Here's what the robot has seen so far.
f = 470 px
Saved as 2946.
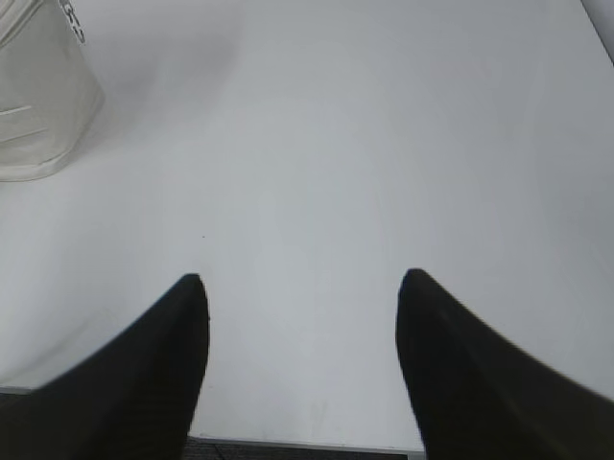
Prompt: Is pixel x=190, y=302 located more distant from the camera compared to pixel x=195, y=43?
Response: Nope.

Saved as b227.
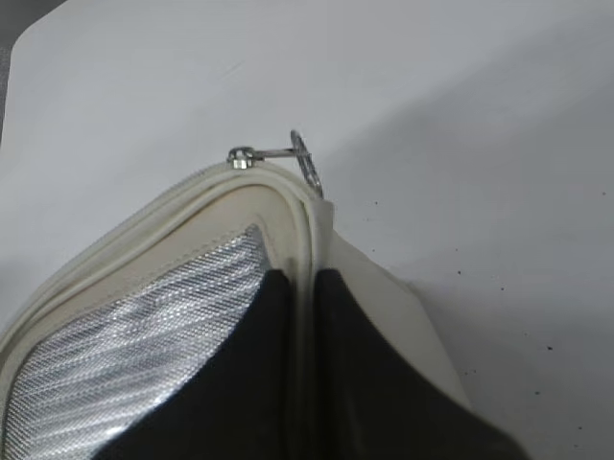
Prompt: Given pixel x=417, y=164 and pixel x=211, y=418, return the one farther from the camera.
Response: Pixel x=417, y=164.

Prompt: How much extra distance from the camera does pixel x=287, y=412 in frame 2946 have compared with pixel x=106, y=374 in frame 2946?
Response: 26.3 centimetres.

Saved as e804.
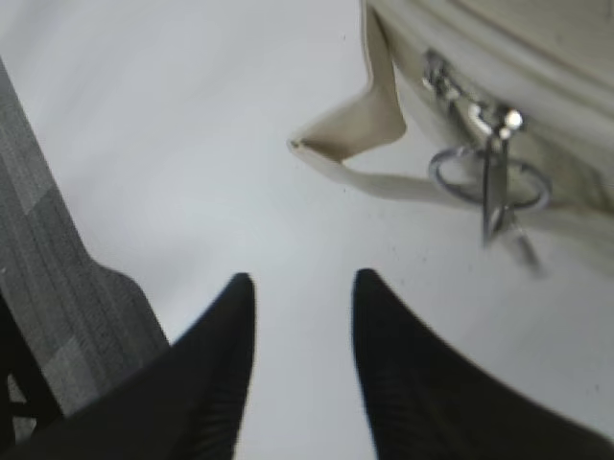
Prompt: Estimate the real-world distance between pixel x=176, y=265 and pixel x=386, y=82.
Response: 14.8 centimetres.

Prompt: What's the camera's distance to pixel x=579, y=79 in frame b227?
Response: 24.8 centimetres.

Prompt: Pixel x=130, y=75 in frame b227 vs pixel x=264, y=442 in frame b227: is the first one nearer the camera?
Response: Nope.

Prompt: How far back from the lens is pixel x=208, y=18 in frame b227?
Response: 41.3 centimetres.

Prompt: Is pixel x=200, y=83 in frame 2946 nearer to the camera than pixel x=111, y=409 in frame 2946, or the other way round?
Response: Pixel x=111, y=409 in frame 2946.

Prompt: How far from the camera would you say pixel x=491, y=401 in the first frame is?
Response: 6.8 centimetres.

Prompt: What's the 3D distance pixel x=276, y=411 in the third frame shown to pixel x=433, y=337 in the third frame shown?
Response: 15.3 centimetres.

